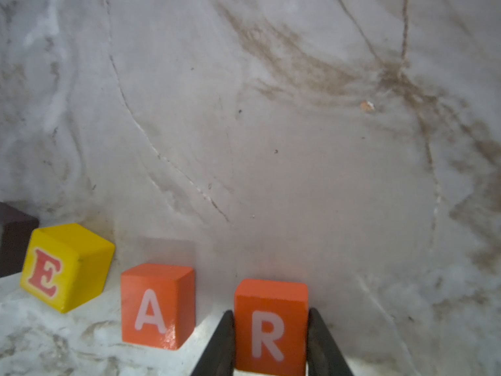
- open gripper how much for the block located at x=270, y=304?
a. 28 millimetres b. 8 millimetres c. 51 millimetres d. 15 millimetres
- a.
